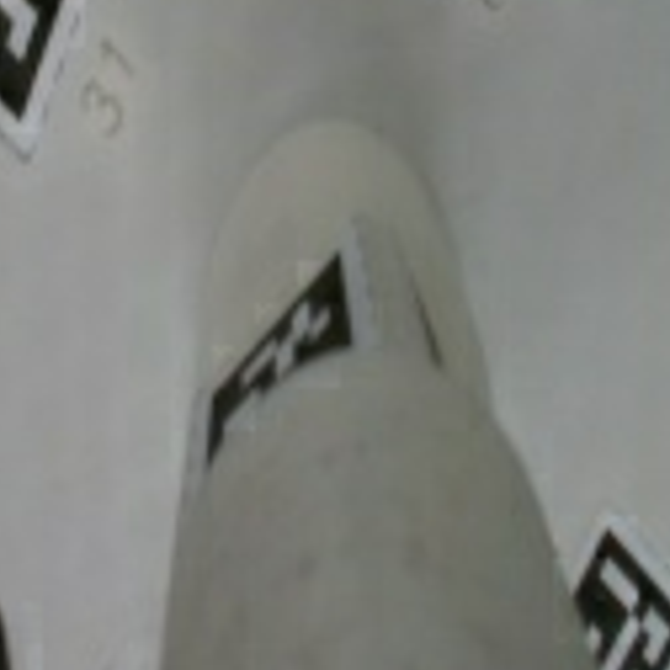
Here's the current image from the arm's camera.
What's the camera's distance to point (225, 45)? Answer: 0.128 m
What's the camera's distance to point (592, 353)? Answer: 0.143 m
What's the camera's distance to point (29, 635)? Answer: 0.147 m
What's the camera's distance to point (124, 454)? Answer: 0.141 m
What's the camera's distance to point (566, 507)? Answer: 0.149 m
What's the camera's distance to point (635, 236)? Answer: 0.140 m
